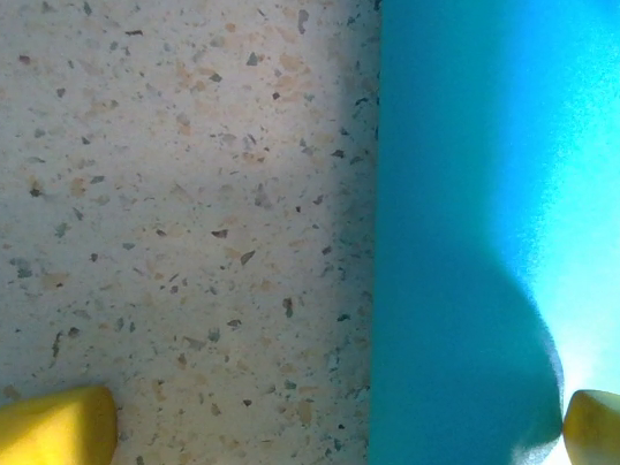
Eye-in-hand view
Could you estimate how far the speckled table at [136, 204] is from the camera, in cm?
The depth is 9.5 cm.
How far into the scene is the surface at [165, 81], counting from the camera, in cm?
Looks like 9.5 cm.
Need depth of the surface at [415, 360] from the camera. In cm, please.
It's roughly 8.7 cm from the lens.
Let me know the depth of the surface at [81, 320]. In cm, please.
Somewhere near 9.4 cm.
